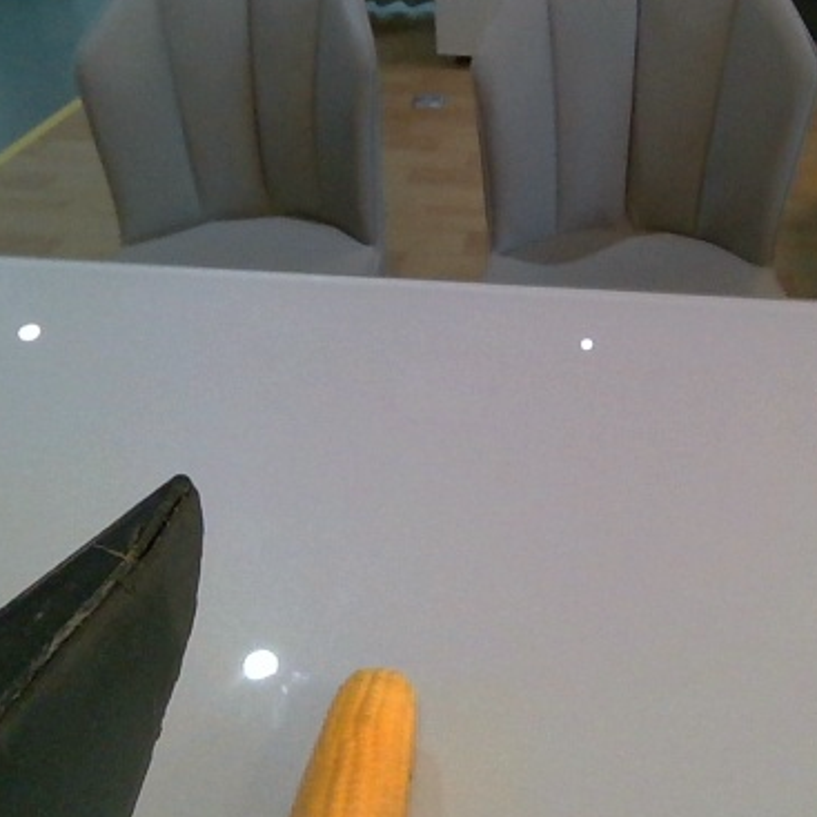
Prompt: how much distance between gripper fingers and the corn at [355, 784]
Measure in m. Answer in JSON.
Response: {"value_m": 0.316}

